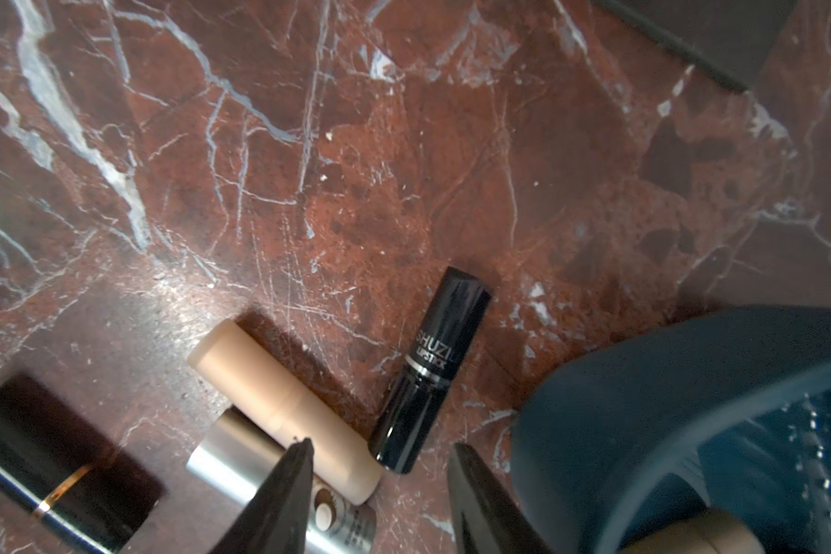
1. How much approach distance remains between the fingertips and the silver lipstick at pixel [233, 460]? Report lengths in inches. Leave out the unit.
0.5
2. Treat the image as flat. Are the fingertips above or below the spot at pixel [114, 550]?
Above
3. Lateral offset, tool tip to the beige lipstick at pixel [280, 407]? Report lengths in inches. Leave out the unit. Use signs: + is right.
-1.5
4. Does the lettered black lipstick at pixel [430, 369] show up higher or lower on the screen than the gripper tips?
Higher
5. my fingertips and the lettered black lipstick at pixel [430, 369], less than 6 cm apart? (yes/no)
Yes
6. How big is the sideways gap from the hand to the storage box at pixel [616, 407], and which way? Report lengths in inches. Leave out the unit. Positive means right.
2.8
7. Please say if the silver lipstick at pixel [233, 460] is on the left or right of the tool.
left
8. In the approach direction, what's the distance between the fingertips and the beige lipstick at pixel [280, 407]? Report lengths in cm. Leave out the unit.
2.3
